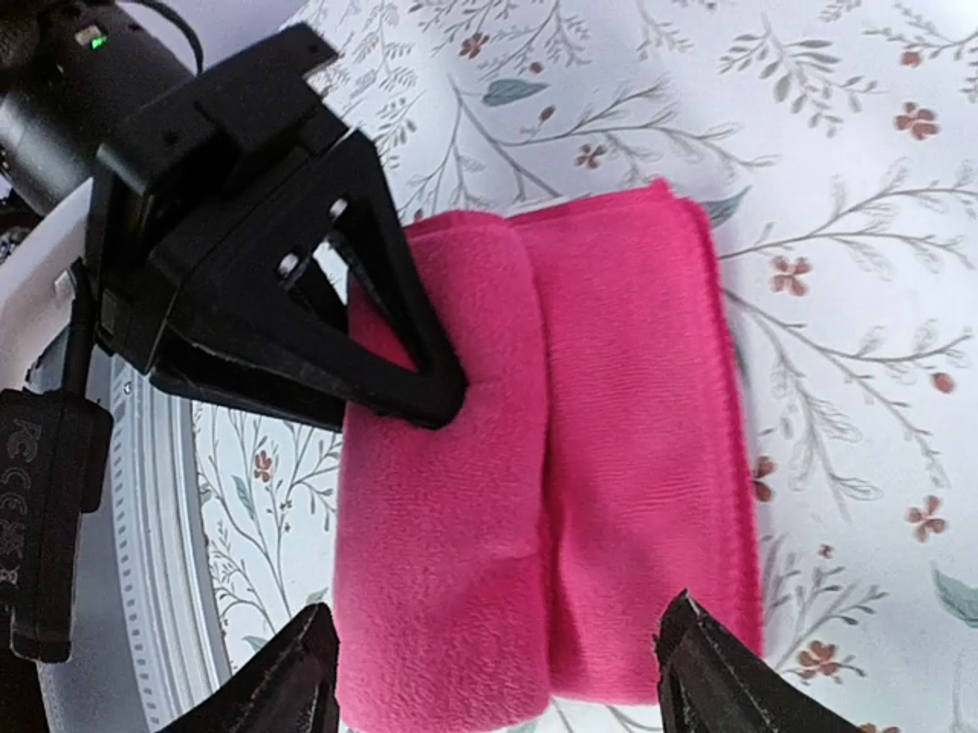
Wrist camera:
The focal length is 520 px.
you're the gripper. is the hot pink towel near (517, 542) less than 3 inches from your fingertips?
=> Yes.
